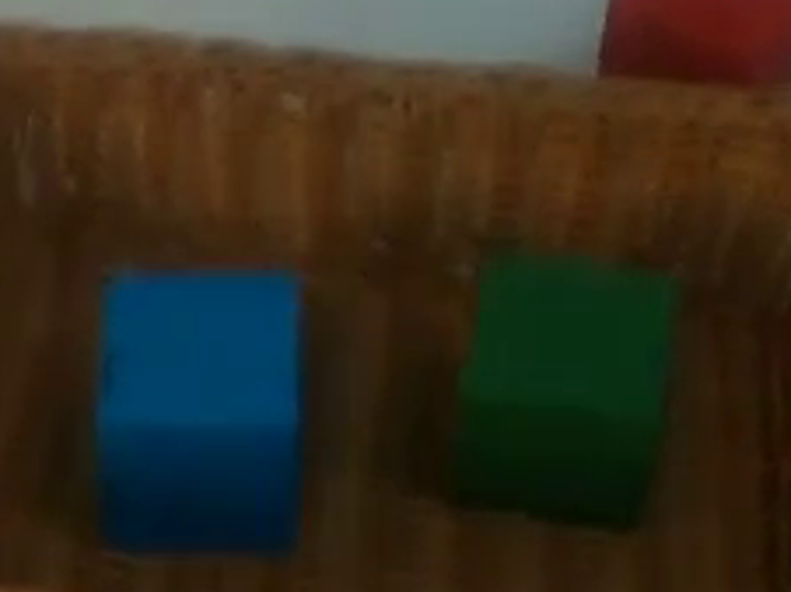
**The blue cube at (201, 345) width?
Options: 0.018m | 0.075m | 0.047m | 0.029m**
0.047m

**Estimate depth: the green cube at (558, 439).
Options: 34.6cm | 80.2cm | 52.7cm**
52.7cm

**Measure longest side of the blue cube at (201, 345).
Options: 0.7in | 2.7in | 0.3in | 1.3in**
2.7in

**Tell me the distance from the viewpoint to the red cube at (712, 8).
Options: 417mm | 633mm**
633mm

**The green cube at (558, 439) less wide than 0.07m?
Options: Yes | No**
Yes

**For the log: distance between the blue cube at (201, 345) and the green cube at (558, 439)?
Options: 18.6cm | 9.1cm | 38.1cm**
9.1cm

